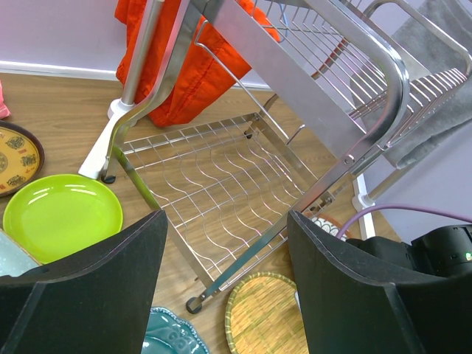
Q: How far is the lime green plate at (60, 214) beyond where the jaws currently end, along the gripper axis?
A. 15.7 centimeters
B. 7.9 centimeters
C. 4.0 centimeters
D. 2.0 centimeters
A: A
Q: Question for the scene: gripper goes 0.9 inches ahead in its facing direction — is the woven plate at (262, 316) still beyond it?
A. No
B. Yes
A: B
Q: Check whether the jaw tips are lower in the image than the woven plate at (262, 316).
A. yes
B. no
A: B
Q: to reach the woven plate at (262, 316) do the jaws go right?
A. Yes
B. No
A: A
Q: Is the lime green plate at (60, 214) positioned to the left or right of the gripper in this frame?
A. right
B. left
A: B
